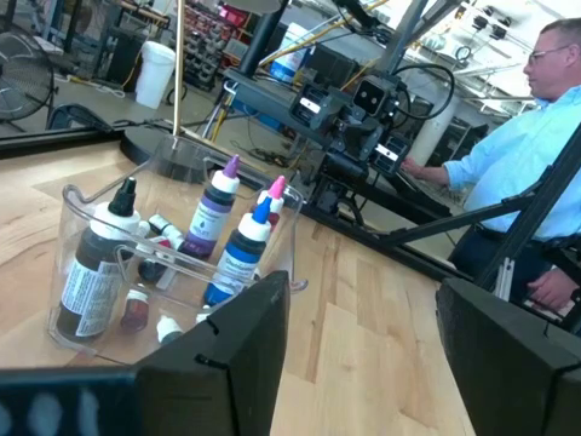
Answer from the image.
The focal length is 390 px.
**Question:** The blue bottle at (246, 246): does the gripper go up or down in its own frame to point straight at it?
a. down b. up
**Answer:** a

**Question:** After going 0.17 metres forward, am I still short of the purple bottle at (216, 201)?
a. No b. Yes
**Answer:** b

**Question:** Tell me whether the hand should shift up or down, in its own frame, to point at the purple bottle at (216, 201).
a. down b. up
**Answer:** a

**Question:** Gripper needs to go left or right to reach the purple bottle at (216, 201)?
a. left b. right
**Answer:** a

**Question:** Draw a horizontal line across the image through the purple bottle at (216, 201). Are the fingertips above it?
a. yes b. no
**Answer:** b

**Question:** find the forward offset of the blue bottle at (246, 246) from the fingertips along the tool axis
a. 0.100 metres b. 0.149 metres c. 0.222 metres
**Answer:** c

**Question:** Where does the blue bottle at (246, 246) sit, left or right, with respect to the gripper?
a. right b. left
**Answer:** b

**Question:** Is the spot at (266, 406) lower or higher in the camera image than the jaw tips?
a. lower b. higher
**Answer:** a

